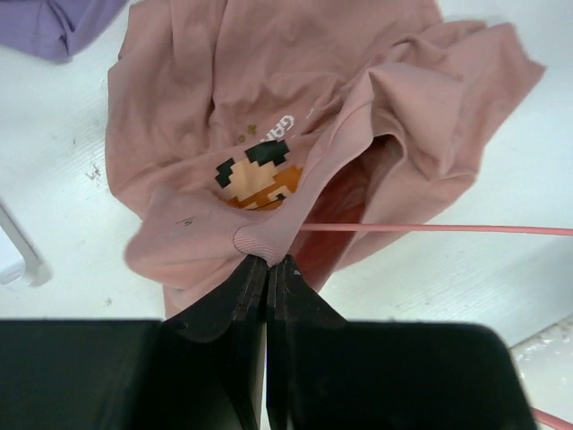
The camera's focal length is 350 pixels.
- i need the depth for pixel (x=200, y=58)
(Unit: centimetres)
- Around 32.7 cm.
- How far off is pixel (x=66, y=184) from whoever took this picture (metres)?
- Around 0.351 m.
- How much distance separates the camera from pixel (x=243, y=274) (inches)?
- Around 4.4 in.
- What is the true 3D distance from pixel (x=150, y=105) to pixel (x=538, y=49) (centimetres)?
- Around 40.6 cm.
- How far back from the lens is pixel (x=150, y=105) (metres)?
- Around 0.325 m.
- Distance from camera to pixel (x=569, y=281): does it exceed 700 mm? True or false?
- False.
